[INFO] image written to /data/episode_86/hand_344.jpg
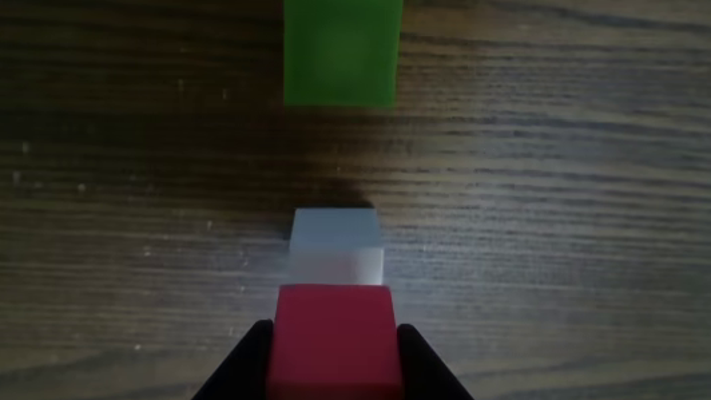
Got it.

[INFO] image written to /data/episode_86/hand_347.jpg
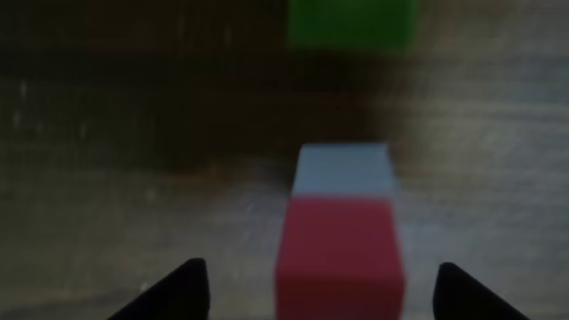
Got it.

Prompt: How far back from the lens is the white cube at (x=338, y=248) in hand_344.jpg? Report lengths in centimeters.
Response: 11.1

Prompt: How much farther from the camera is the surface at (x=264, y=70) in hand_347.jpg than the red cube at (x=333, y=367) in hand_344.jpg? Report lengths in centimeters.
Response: 3.3

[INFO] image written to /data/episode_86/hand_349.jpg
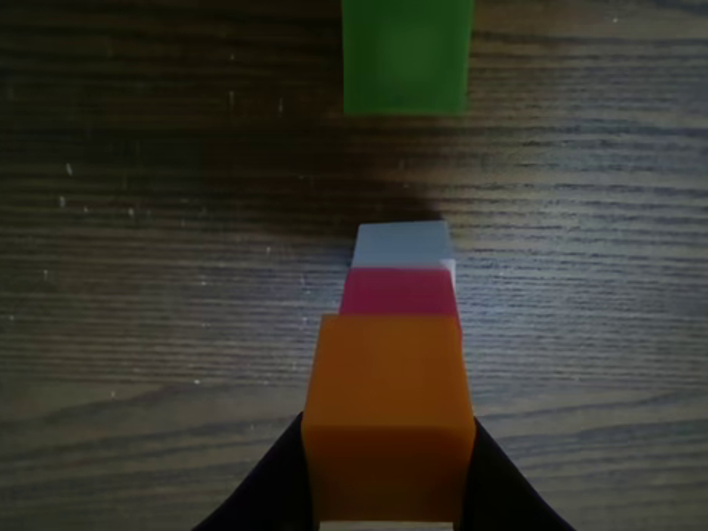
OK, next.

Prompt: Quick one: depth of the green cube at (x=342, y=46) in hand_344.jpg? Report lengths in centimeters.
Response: 9.6

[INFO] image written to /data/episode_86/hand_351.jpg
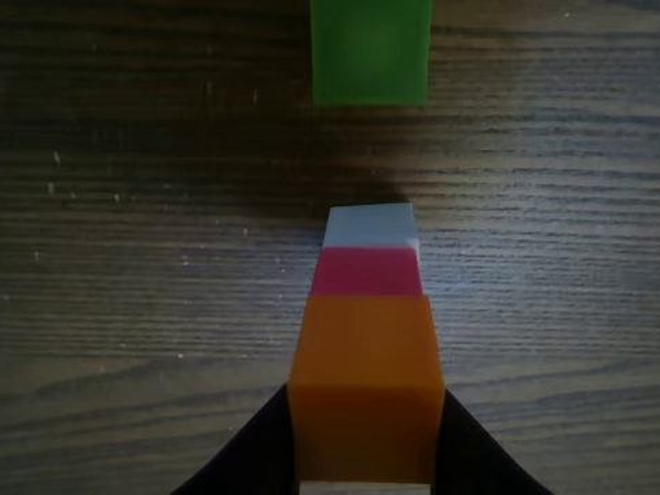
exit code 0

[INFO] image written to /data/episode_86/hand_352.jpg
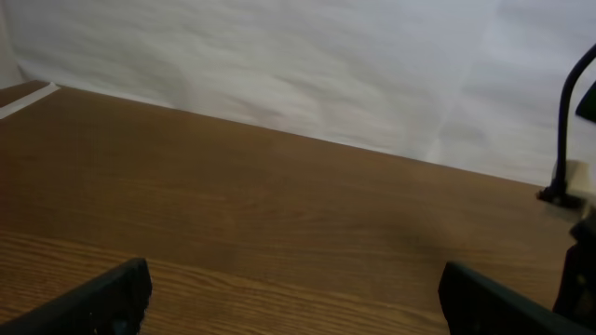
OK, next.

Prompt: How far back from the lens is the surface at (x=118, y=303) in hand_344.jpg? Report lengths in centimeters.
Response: 14.9

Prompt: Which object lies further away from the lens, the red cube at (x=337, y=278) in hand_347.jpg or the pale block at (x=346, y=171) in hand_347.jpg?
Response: pale block

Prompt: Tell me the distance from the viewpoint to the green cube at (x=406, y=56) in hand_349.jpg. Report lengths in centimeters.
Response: 9.7

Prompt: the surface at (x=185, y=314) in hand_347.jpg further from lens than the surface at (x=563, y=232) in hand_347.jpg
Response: No.

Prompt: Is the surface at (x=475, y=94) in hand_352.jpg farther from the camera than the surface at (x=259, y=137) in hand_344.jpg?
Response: Yes.

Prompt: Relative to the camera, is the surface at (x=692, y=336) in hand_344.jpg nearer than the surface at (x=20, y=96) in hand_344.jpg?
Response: No.

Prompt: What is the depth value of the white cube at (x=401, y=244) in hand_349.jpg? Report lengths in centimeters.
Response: 12.8

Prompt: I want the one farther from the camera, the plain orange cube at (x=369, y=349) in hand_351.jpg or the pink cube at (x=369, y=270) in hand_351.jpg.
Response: pink cube

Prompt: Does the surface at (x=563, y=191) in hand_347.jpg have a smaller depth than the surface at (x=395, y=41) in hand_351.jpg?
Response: No.

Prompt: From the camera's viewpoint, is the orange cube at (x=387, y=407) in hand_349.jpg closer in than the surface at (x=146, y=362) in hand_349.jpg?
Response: Yes.

